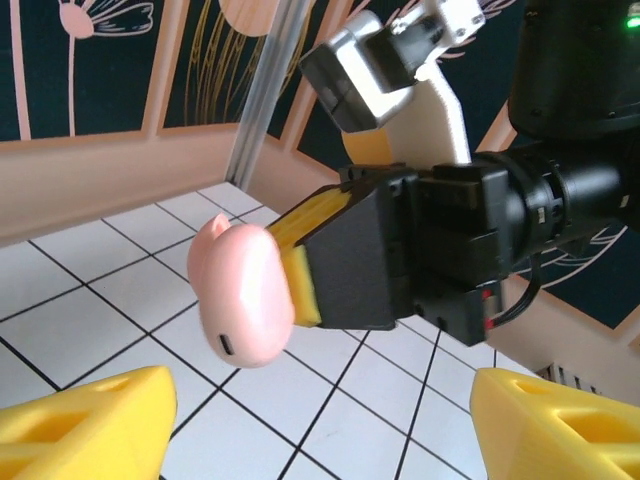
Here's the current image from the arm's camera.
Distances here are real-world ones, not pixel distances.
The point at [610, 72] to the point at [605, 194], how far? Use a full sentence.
Going straight from the point at [610, 72] to the point at [605, 194] covers 2.3 in.
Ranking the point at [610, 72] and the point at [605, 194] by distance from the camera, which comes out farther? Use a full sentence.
Between the point at [610, 72] and the point at [605, 194], the more distant from the lens is the point at [605, 194].
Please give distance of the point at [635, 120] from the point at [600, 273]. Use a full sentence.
Measured in 3D, the distance from the point at [635, 120] to the point at [600, 273] is 23.1 in.
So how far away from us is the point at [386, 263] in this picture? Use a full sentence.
From the viewpoint of this photo, the point at [386, 263] is 6.3 in away.
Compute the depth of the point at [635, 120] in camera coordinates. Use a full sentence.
The point at [635, 120] is at a depth of 6.6 in.
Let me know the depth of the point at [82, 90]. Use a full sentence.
As far as I can tell, the point at [82, 90] is 18.5 in from the camera.
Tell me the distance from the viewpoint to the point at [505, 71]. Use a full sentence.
In camera coordinates, the point at [505, 71] has a depth of 24.3 in.
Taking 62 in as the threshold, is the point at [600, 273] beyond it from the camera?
No.
